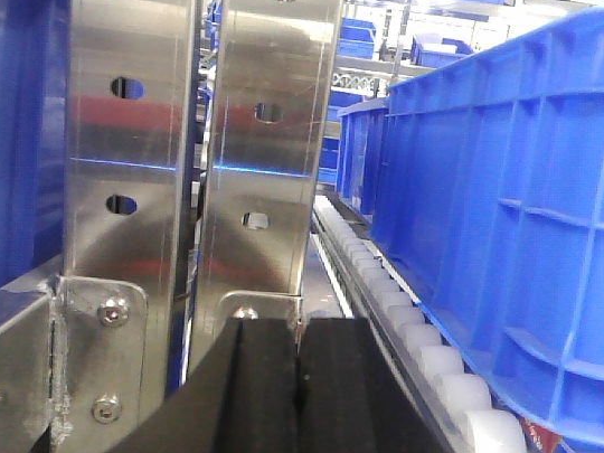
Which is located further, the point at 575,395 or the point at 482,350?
the point at 482,350

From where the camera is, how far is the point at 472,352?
25.8 cm

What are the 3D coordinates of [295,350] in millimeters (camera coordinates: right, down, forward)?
(-1, 22, 99)

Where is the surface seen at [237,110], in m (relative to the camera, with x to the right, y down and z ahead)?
(-0.027, -0.048, 0.225)

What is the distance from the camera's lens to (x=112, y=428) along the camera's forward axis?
253 millimetres

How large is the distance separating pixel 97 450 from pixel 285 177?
0.150 metres

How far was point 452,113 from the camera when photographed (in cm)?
30.8

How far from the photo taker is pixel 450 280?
31.0 centimetres

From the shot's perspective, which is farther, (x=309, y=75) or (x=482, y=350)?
(x=482, y=350)

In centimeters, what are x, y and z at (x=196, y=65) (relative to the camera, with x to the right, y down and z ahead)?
(-4.3, -6.6, 22.1)

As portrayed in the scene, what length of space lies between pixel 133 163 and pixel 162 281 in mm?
52

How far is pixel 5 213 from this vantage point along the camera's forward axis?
26.4 centimetres

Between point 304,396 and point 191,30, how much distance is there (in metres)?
0.166

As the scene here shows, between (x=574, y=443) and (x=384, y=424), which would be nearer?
(x=384, y=424)

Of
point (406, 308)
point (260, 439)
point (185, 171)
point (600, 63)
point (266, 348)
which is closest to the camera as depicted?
point (260, 439)

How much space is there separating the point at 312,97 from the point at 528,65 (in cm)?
9.1

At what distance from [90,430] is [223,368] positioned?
0.194m

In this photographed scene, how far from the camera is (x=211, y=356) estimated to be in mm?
98

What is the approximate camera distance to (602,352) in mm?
213

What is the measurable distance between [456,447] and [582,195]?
0.152 meters

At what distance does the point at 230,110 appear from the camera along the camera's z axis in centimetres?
22.5

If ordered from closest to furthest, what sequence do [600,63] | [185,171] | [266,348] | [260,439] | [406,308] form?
[260,439] → [266,348] → [600,63] → [185,171] → [406,308]

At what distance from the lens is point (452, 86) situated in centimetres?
30.5
